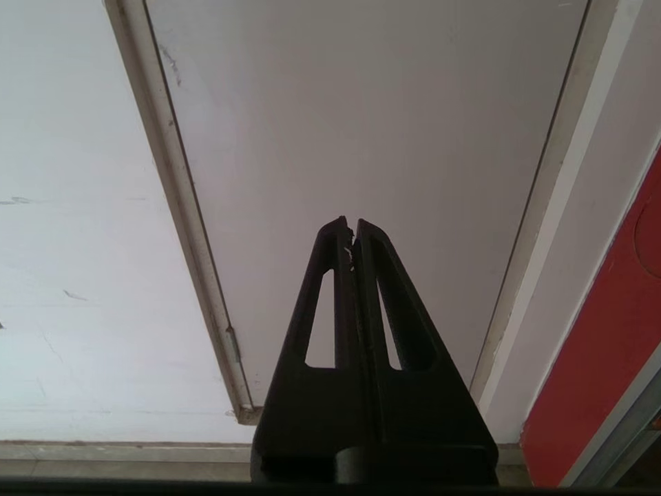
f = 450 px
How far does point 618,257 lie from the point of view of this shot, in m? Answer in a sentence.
From where the picture was taken, point 618,257 is about 0.658 meters away.
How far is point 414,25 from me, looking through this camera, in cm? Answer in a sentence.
Seen from the camera, point 414,25 lies at a depth of 52.0 centimeters.
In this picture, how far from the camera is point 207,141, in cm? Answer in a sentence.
The range from the camera to point 207,141 is 61.2 centimeters.
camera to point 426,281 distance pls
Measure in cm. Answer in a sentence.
The z-distance from the camera to point 426,281 is 78.0 centimeters.
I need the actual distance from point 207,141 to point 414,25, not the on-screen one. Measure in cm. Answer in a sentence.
Measured in 3D, the distance from point 207,141 to point 414,25 is 30.4 centimeters.
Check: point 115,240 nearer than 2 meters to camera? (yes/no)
Yes.
